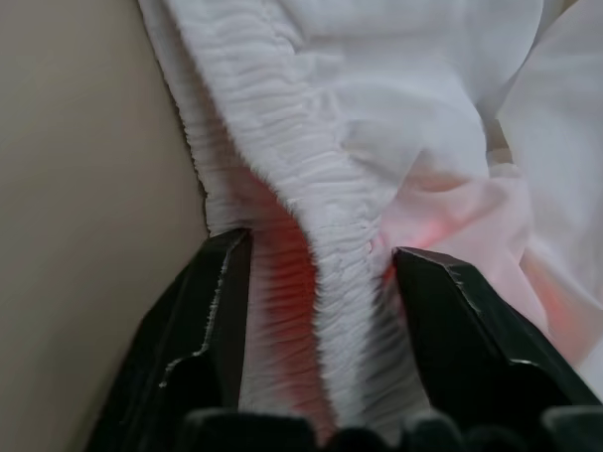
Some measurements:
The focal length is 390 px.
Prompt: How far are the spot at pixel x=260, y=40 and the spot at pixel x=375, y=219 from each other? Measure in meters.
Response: 0.048 meters

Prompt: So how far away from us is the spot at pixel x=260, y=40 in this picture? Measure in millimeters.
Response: 80 millimeters

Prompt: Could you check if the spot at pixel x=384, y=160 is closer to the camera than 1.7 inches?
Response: no

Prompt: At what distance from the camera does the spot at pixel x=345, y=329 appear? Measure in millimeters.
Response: 90 millimeters

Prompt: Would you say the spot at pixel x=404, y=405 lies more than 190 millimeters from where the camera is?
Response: no

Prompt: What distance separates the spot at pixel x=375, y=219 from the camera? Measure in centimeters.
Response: 9.7 centimeters

